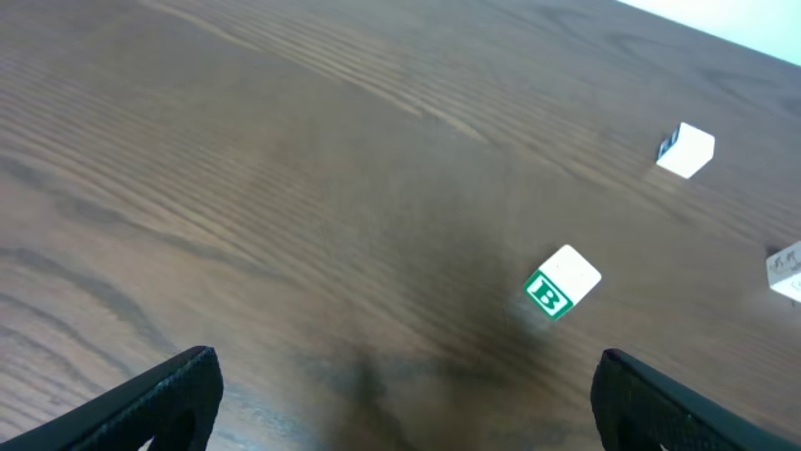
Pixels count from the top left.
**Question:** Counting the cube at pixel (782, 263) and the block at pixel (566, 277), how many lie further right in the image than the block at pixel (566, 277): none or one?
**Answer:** one

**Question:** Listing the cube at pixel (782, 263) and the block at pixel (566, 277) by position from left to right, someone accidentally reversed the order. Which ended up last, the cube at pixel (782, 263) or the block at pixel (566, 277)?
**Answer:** the block

